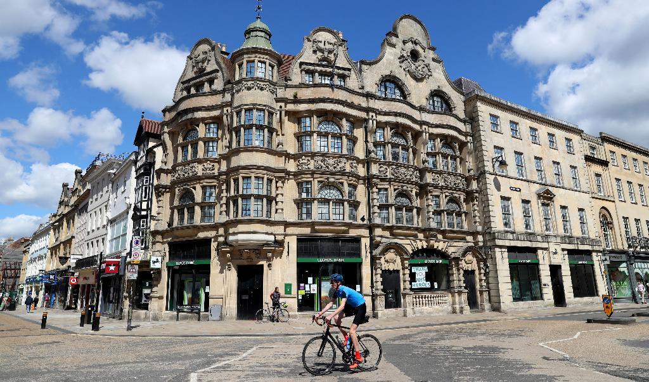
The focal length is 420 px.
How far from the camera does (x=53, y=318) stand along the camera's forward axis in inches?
1111

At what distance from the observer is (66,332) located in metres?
18.6

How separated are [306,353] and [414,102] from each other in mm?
24623

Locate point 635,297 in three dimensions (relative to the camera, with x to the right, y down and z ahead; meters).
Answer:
(27.07, 9.30, 36.25)

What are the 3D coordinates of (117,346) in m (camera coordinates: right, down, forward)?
(-6.66, 5.01, 13.41)

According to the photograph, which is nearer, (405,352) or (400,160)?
(405,352)

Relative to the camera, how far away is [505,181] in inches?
1231

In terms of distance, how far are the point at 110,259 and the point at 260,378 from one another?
2492 cm

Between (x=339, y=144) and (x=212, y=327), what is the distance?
13.2 m

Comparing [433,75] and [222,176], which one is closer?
[222,176]

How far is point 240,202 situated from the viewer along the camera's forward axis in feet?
78.1

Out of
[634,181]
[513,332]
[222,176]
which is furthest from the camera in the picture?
[634,181]

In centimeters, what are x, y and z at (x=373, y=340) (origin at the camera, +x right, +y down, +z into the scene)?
(106, 323, 901)

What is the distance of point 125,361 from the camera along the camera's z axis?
1038 cm

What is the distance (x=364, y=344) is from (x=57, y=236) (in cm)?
6143

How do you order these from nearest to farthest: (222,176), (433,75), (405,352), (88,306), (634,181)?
(405,352) < (88,306) < (222,176) < (433,75) < (634,181)

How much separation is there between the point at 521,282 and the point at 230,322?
21188 mm

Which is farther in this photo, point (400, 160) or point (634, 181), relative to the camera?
point (634, 181)

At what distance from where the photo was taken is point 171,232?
1025 inches

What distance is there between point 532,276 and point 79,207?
48238 millimetres

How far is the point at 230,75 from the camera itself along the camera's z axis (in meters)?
27.6

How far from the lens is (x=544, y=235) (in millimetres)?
31922

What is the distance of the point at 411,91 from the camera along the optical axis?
3017cm
